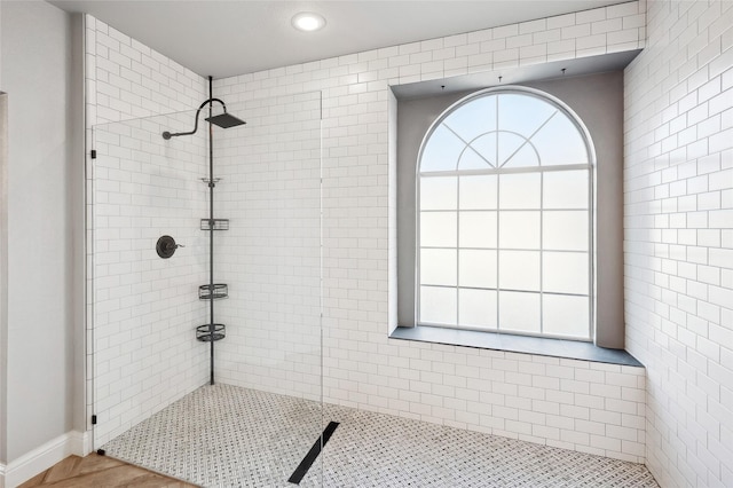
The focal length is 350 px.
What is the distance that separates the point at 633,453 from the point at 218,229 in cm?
260

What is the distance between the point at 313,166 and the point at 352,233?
813 millimetres

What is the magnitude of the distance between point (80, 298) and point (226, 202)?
1.05 meters

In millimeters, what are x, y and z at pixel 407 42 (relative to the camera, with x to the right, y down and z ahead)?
(273, -1351, 2346)

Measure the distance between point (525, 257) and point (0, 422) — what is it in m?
3.12

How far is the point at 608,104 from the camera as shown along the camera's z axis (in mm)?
2219

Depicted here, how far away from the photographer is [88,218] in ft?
6.57

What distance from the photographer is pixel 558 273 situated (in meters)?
2.41

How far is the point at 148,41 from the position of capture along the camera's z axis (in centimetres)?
228

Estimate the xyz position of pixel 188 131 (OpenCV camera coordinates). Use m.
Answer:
(-0.99, -0.63, 1.94)

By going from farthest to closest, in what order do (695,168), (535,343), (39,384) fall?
(535,343) > (39,384) > (695,168)

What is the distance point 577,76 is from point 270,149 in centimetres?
202

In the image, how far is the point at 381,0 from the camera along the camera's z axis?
190 cm

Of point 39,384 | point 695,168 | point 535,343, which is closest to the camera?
point 695,168

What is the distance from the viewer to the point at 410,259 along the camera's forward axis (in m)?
2.63

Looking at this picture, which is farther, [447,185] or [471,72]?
[447,185]

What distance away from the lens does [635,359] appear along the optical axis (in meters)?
2.04

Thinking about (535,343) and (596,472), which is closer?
(596,472)

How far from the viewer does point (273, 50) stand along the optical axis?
94.7 inches

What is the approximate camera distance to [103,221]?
2.03 metres

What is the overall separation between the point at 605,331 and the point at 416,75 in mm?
2082

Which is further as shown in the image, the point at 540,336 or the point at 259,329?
the point at 540,336

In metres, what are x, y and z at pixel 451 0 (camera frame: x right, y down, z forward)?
(0.47, -1.33, 1.91)
